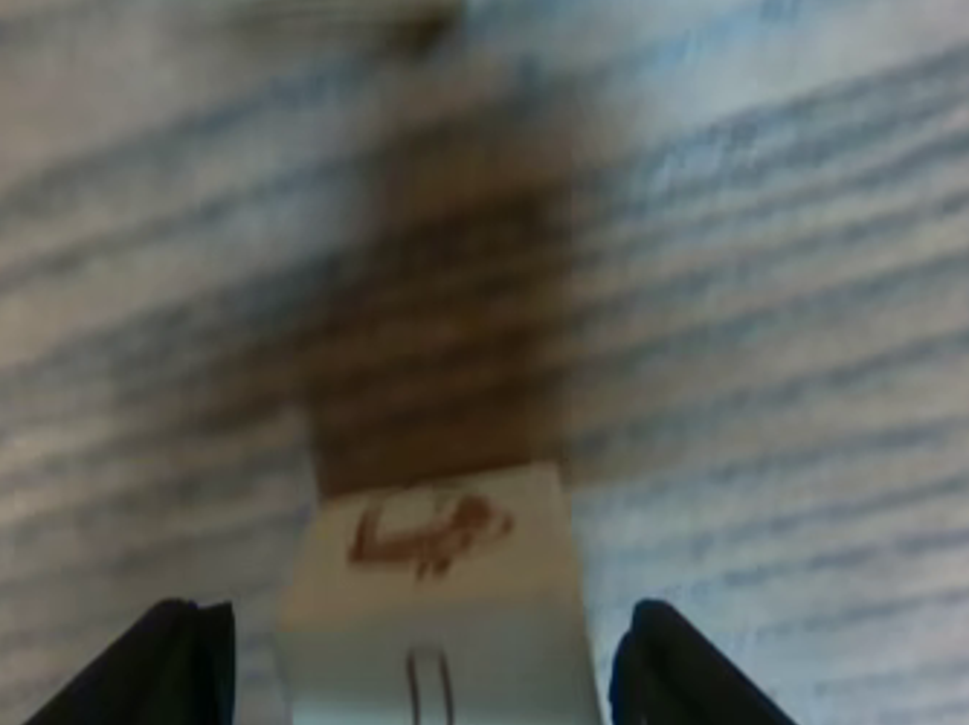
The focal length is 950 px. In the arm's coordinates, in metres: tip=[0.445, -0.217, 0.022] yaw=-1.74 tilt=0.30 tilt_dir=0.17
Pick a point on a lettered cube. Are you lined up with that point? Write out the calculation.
Lettered cube: at (445, 555)
Going straight down, the gripper lands at: (379, 655)
Offset right in the image ≈ 0.006 m
Offset up in the image ≈ 0.010 m
Image right, in the arm's axes = (cos(yaw), sin(yaw)) = (cos(-1.74), sin(-1.74)) = (-0.168, -0.986)
Image up, in the arm's axes = (-sin(yaw), cos(yaw)) = (0.986, -0.168)
Move = offset right × image right + offset up × image up = 0.006 × (-0.168, -0.986) + 0.010 × (0.986, -0.168) = (0.009, -0.008) m
Target = tip + move = (0.445, -0.217) + (0.009, -0.008) = (0.454, -0.225) m
Distance to move = √(0.009² + (-0.008)²) = 0.012 m
Lined up (within 0.02 m)? 0.012 < 0.02, so yes
